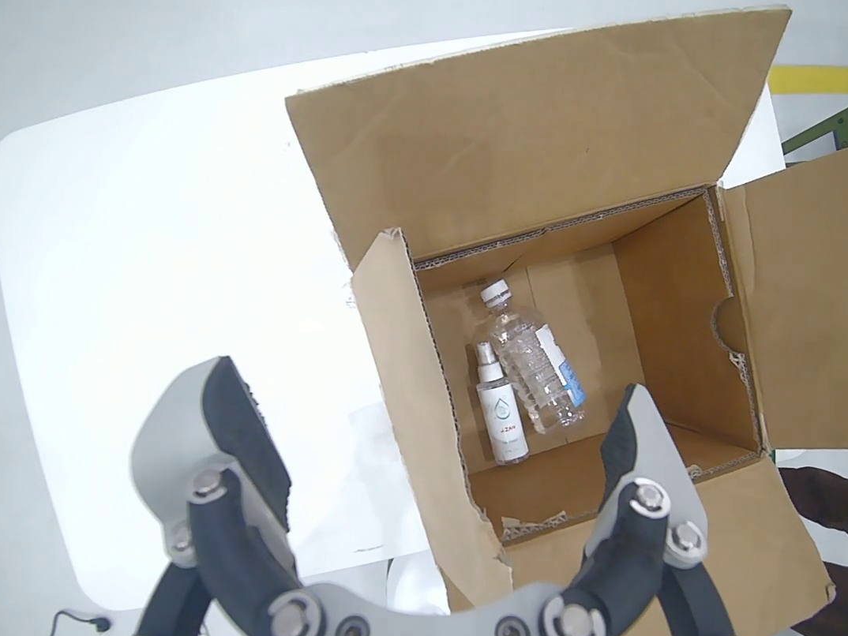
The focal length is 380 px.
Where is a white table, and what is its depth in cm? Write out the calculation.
Pixel: (144, 263)
Opposite edges: (263, 70), (351, 566)
Size in pixels = √((351 - 263)² + (566 - 70)²) = 504 px
Real size ≈ 59.2 cm
Distance from the camera = focal length × real size / size in pixels = 380 × 59.2 / 504 = 44.6 cm
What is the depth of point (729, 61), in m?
0.216
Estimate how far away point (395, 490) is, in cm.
45.5
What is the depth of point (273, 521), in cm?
8.8
